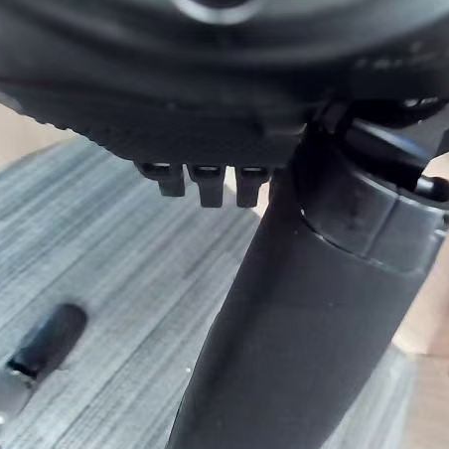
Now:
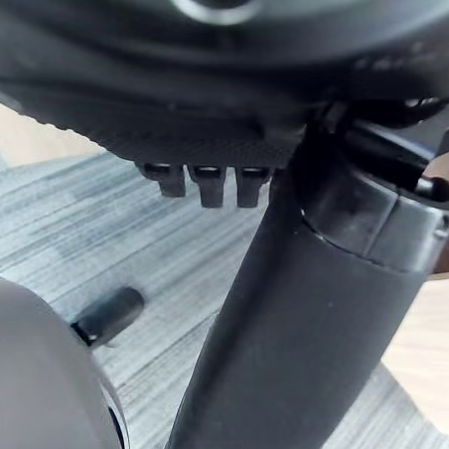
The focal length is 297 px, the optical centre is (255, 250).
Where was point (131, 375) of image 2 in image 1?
[94, 396]
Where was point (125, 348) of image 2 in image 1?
[80, 370]
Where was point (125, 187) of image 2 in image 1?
[39, 201]
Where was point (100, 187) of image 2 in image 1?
[8, 208]
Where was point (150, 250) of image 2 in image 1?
[83, 263]
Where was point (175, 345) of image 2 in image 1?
[135, 353]
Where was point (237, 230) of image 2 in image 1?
[177, 220]
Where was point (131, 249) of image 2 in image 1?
[61, 267]
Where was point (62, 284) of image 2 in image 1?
out of view
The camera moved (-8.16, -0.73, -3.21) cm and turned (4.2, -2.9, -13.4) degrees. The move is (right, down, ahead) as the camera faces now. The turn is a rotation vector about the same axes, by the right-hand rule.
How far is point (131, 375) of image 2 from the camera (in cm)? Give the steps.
In image 1: (94, 396)
Lens distortion: small
Without the rotation = (94, 396) rotated by (-4.2, 2.9, 13.4) degrees = (76, 379)
Parallax in x = 76 - 131 = -55 px
Pixels from centre = 76 - 255 = -179 px
Depth = (focal length × move right - pixels from centre × move ahead) / parallax = (297 × (-8.16) - (-179) × (-3.21)) / (-55) = (-2423.52 - 574.59) / (-55) = -2998.11 / (-55) = 54.5 cm
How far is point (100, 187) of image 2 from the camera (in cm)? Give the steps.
In image 1: (8, 208)
Lens distortion: small
Without the rotation = (8, 208) rotated by (-4.2, 2.9, 13.4) degrees = (48, 180)
Parallax in x = 48 - 100 = -52 px
Pixels from centre = 48 - 255 = -207 px
Depth = (focal length × move right - pixels from centre × move ahead) / parallax = (297 × (-8.16) - (-207) × (-3.21)) / (-52) = (-2423.52 - 664.47) / (-52) = -3087.99 / (-52) = 59.4 cm
